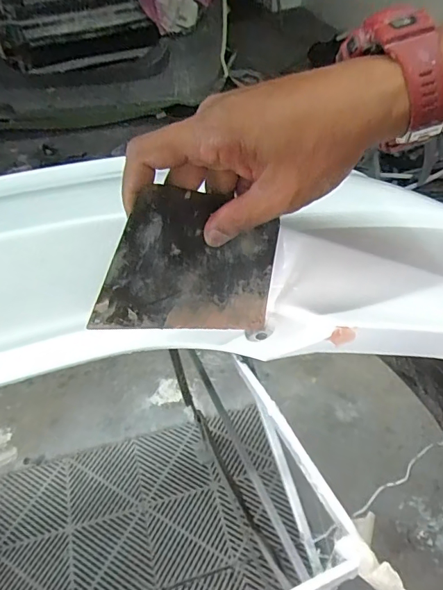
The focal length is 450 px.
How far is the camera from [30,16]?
2253 millimetres

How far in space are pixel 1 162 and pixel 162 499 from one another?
183.3 centimetres

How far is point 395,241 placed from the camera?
0.369 m

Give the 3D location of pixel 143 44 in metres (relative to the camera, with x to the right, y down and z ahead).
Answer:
(-0.413, -1.326, 2.402)

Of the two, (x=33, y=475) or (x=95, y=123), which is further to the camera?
(x=95, y=123)

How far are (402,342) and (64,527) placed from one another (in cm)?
115.1

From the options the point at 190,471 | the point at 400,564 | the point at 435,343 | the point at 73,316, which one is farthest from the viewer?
the point at 190,471

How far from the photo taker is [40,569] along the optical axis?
1.115 m

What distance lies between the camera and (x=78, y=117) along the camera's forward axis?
7.636ft

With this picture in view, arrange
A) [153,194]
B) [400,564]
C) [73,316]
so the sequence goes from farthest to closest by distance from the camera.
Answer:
[400,564] > [73,316] > [153,194]

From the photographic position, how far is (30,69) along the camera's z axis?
231.3cm

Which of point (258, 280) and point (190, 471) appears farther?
point (190, 471)

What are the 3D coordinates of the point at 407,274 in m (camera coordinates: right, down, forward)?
(0.145, -0.016, 0.354)

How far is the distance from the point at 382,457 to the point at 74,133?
81.79 inches

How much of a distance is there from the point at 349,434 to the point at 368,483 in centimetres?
13.8

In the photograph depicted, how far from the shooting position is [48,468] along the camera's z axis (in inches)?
50.23

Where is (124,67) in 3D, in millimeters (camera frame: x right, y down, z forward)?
(-516, -1212, 2424)

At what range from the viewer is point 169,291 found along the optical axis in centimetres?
31.4

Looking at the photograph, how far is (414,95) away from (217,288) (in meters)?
0.174

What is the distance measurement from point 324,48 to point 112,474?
2393 millimetres

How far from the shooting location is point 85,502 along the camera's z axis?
1.213 metres

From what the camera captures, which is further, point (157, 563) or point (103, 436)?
point (103, 436)

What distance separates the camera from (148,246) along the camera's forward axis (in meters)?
0.292
